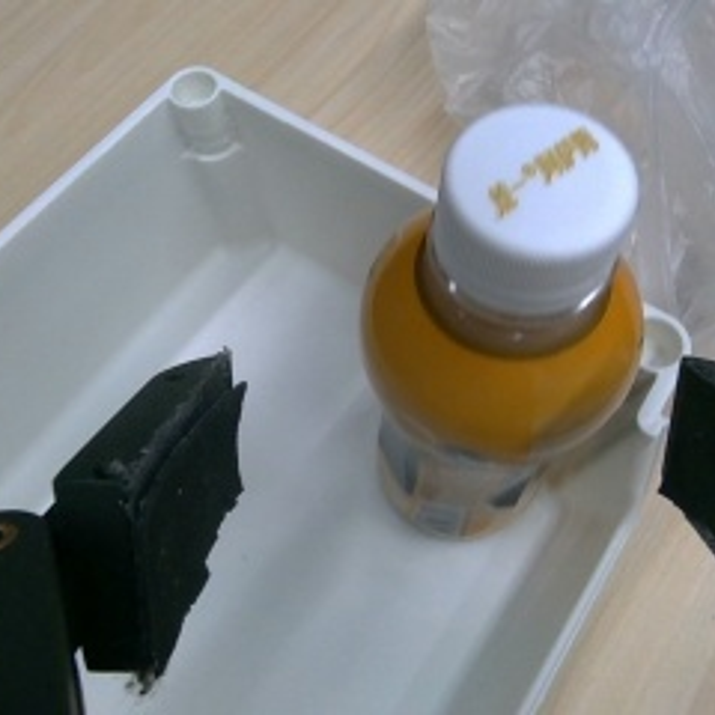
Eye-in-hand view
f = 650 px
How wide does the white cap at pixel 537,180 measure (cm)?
2.7cm.
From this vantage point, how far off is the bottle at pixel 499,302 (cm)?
10.3cm.
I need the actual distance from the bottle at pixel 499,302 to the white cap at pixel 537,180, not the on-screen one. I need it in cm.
1.9cm.
